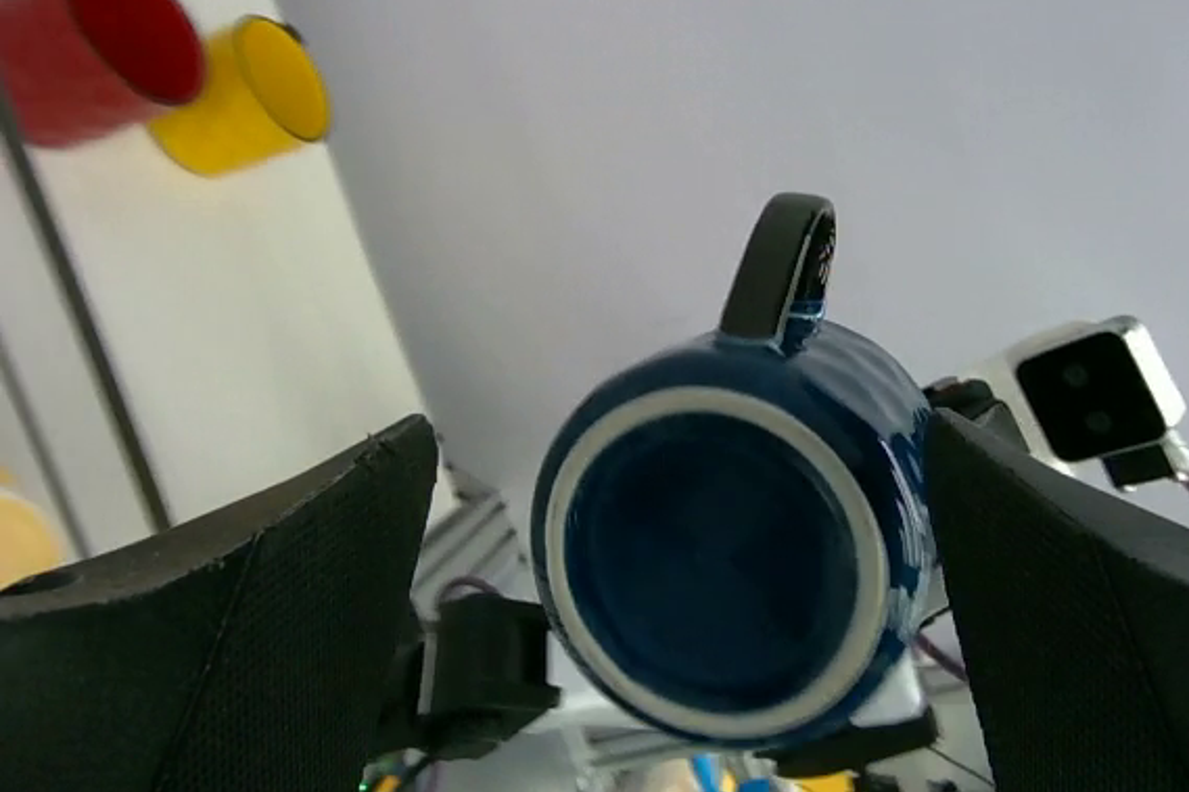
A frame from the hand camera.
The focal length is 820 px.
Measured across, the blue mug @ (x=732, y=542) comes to 9.8 cm.
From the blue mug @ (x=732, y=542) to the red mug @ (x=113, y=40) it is 50.3 cm.
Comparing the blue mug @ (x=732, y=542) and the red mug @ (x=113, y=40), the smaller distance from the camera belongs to the blue mug.
